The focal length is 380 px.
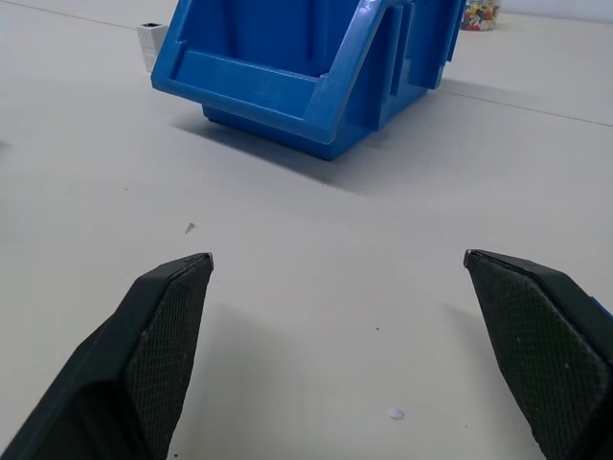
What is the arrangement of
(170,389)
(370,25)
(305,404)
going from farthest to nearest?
(370,25), (305,404), (170,389)

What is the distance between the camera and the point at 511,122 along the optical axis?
243 mm

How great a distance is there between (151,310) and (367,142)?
17.6cm

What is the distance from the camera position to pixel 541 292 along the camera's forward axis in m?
0.070

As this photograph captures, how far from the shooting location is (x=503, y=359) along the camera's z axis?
0.083 m

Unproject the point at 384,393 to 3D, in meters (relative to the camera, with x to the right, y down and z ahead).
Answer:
(0.022, 0.044, 0.101)

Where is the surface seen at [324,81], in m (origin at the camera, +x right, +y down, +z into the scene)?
(0.010, -0.065, 0.166)

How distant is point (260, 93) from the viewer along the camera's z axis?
7.05 inches

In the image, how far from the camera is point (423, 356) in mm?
108

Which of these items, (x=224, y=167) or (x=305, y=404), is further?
(x=224, y=167)

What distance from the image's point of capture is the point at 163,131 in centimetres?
22.5

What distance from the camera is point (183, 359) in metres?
0.079

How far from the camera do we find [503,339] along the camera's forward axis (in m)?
0.084

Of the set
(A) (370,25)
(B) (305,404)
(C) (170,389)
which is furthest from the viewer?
(A) (370,25)

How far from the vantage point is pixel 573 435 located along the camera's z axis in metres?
0.062

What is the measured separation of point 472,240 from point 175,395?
122 mm

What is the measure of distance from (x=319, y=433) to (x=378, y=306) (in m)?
0.044

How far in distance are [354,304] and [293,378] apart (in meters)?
0.032

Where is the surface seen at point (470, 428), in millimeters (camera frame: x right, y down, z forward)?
(42, 50, 93)

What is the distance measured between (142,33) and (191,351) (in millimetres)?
270

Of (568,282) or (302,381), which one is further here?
(302,381)

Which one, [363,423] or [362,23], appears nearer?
[363,423]

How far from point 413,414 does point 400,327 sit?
1.01 inches
